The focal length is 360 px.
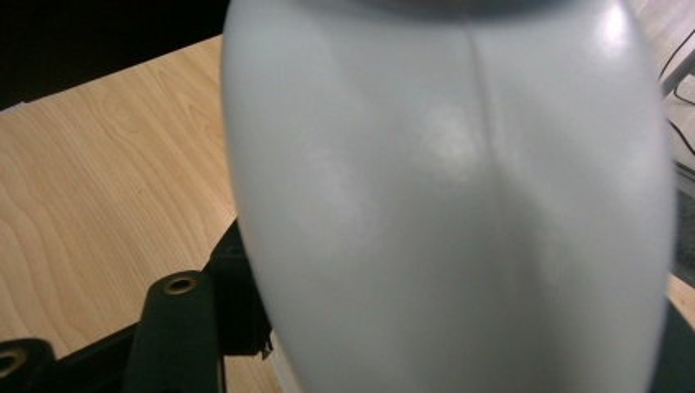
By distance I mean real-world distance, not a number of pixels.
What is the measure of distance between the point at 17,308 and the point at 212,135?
20.3cm

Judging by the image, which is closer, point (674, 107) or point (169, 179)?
point (169, 179)

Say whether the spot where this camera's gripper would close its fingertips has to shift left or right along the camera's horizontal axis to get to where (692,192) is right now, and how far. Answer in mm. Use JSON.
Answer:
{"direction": "right", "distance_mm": 1093}

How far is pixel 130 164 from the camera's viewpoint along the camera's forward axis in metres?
0.330

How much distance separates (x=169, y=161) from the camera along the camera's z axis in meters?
0.335

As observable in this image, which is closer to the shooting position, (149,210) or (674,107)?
(149,210)

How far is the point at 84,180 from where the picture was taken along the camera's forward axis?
1.037ft

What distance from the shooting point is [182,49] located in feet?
1.445

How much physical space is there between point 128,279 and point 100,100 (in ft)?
0.734

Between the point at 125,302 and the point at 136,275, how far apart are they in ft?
0.067

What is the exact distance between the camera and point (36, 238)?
281 mm

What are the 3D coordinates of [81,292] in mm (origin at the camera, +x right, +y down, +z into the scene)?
(-194, 69, 258)

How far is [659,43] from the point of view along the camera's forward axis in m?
1.538

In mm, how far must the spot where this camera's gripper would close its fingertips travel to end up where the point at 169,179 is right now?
271

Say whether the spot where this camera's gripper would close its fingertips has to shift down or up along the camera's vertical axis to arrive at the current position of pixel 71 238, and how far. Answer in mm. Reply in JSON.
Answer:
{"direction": "down", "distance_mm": 25}

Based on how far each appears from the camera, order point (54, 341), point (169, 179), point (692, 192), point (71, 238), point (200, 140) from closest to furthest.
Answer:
1. point (54, 341)
2. point (71, 238)
3. point (169, 179)
4. point (200, 140)
5. point (692, 192)

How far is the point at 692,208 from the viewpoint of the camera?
1085 millimetres

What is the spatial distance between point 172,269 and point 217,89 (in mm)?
217

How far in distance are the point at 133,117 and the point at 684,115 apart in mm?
1786

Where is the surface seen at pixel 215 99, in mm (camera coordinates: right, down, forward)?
(-143, -108, 390)

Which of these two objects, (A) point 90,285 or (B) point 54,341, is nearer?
(B) point 54,341

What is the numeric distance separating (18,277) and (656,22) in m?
2.356

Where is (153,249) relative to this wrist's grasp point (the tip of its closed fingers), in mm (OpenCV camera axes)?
(-162, 33, 168)

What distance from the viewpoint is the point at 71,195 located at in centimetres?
30.6

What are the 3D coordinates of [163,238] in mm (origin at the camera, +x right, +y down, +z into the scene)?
(-148, 33, 287)

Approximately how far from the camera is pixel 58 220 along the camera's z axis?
291 mm

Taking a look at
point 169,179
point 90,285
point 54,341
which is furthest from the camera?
point 169,179
